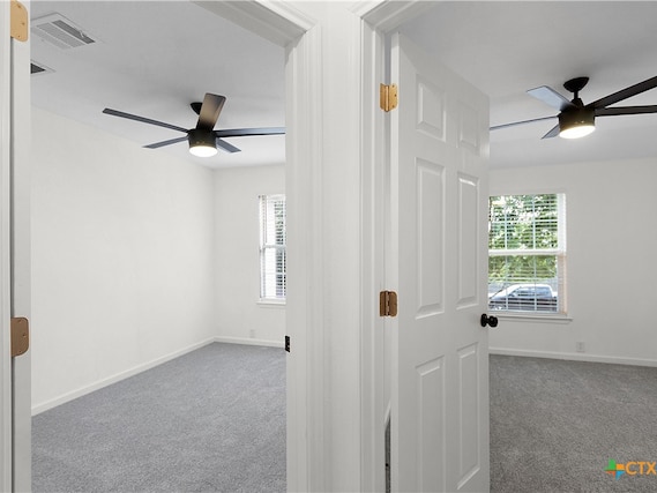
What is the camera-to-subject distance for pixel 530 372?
4.31m

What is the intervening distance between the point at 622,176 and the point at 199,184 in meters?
5.13

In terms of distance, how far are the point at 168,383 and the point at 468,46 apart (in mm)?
3753

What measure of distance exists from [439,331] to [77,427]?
110 inches

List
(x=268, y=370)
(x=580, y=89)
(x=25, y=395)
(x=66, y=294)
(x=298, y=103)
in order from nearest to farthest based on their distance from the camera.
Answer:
(x=25, y=395)
(x=298, y=103)
(x=580, y=89)
(x=66, y=294)
(x=268, y=370)

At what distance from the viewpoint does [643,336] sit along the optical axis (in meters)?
4.61

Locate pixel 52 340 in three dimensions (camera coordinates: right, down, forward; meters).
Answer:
(-2.31, 0.78, 3.48)

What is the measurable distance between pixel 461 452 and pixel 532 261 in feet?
12.8

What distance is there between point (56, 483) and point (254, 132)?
2.49 meters

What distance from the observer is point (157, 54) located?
246 centimetres

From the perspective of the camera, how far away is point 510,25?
6.98 ft

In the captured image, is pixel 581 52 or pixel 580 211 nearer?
pixel 581 52

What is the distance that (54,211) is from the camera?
11.6ft

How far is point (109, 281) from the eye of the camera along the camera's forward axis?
4.07m

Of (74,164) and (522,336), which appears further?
(522,336)

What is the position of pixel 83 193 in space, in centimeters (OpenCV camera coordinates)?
(-224, -49, 380)

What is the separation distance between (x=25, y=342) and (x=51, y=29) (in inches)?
81.1

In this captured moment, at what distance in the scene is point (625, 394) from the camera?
365 cm

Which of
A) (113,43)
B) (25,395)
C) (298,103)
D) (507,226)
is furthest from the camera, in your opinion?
(507,226)

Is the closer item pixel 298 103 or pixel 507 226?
pixel 298 103

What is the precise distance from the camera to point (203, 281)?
5.53m

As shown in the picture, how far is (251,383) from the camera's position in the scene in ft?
13.0

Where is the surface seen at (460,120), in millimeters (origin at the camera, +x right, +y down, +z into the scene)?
(577, -551, 1795)
